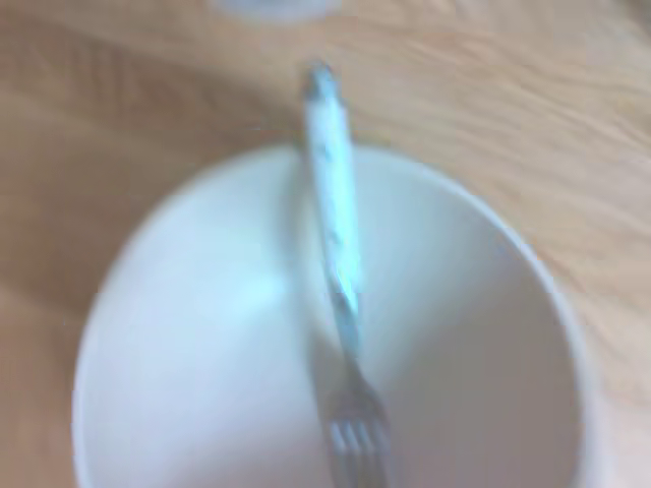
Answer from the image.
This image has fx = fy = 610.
Work out how far pixel <377, 33> is from the camera's viewpoint.
Estimated at 381mm.
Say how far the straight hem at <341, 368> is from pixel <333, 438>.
I can't tell, because I don't see any straight hem.
Could you estimate how far pixel <540, 46> is from the camera?
Depth: 389mm.
How far does the bowl at <192, 346> lie from the point of view of this shot?
The bowl at <192, 346> sits about 284mm away.
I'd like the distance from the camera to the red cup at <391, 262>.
There isn't a red cup in this view.
